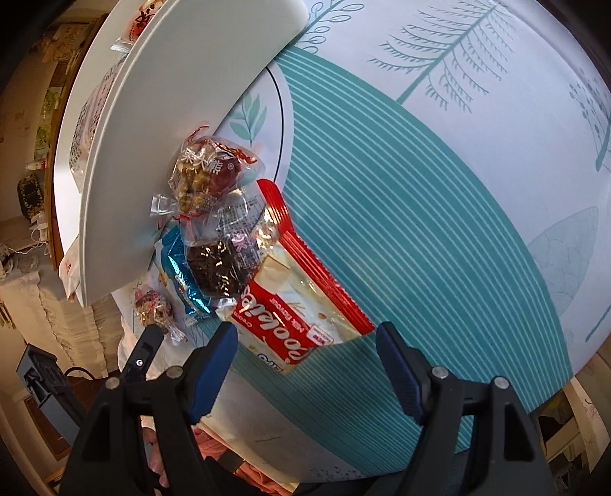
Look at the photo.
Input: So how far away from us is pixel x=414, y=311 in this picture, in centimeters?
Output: 11.7 centimeters
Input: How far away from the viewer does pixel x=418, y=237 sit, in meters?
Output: 0.107 meters
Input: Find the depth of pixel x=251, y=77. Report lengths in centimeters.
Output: 11.0 centimeters
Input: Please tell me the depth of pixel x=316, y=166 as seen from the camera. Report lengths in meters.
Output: 0.119 meters
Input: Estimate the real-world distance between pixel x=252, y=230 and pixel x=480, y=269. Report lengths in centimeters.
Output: 13.0 centimeters
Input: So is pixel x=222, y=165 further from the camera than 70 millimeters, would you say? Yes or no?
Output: Yes
